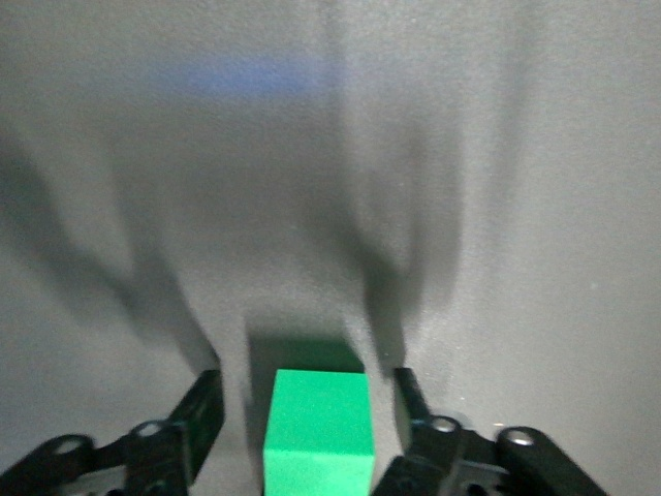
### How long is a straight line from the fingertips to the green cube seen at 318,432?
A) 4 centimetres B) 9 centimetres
A) 4 centimetres

